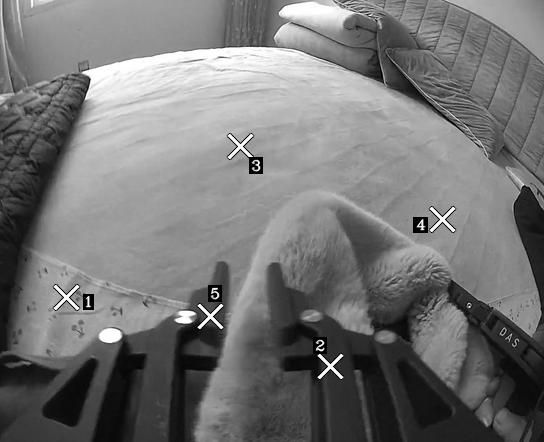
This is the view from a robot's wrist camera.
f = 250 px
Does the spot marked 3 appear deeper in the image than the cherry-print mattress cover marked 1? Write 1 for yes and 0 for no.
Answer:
1
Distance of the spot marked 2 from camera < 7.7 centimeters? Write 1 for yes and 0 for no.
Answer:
1
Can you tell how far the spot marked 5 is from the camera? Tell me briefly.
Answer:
Depth: 8.0 centimeters.
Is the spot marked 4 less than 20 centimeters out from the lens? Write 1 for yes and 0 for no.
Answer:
0
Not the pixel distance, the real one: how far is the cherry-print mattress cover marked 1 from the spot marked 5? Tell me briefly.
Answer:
Somewhere around 16.9 centimeters.
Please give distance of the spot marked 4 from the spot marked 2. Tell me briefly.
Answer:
The distance is about 36.8 centimeters.
